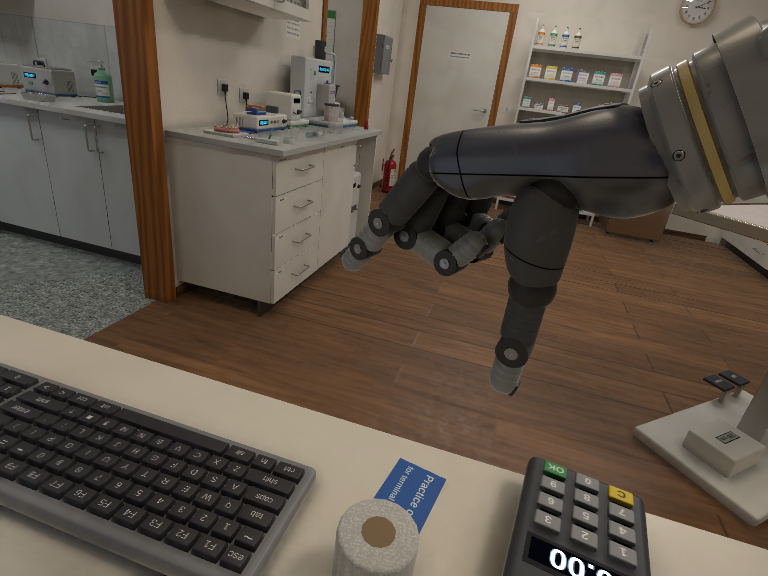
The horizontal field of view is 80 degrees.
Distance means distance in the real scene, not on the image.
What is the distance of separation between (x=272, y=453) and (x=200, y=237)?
2128 mm

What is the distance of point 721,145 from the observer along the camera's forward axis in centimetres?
15.6

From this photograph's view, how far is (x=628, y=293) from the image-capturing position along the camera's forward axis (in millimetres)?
3446

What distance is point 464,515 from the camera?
0.441m

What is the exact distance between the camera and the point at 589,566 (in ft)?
1.190

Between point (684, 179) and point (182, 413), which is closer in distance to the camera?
point (684, 179)

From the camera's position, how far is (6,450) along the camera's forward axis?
422mm

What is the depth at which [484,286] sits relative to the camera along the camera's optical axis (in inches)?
127.50

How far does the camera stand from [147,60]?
6.573 ft

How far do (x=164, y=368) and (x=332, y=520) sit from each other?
12.34 inches

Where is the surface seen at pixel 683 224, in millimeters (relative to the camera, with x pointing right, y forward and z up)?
(3440, 5235, 729)

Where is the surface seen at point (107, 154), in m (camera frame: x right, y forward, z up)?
(-1.554, 2.561, 0.750)

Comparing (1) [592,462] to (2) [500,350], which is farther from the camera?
(1) [592,462]

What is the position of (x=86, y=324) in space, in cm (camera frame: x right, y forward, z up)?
(-144.5, 221.3, -17.7)

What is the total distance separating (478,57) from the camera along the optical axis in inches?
204.89

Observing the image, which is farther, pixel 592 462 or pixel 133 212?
pixel 133 212

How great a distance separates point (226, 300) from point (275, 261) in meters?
0.491

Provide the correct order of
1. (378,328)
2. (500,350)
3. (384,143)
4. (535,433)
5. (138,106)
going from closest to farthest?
(500,350) → (535,433) → (138,106) → (378,328) → (384,143)

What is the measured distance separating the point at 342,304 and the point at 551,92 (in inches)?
155.70

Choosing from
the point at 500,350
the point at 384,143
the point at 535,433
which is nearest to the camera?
the point at 500,350

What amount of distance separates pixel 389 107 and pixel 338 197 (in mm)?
3152

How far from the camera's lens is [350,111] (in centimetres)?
586.1

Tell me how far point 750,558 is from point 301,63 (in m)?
3.183
